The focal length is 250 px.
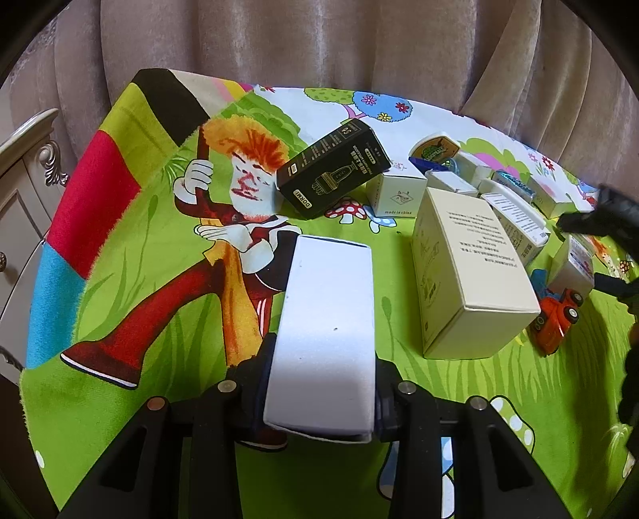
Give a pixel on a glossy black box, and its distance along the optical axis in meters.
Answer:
(333, 173), 0.170 meters

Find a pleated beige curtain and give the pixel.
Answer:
[319, 40]

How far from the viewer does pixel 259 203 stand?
192 millimetres

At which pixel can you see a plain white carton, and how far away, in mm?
(326, 339), 86 mm

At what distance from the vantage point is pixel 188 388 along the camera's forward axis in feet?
0.319

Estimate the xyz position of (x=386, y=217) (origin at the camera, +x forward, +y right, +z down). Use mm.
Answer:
(203, 62, -50)

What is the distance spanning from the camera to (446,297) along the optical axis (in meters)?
0.102

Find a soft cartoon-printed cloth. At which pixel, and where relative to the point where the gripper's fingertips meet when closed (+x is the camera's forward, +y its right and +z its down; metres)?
(119, 319), offset (-0.048, -0.087, -0.015)

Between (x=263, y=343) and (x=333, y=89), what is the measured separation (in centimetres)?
41.2

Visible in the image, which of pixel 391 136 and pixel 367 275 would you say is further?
pixel 391 136

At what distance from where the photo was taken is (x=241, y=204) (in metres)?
0.179

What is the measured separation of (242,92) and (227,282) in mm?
241

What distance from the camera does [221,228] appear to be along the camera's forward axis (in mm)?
155

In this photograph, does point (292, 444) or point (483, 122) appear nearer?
point (292, 444)

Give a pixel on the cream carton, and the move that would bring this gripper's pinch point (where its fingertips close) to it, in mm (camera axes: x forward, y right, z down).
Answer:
(467, 275), offset (-36, 68, -35)

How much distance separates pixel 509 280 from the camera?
9.2cm

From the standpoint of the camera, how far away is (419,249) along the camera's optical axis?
0.154 meters

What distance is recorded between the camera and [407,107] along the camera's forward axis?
0.319 m

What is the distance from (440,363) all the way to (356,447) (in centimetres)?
6.5

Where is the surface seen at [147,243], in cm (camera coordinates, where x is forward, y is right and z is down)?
(11.7, -9.6, -1.8)

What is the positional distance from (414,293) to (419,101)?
37.5 cm

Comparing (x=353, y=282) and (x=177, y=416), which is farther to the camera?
(x=353, y=282)
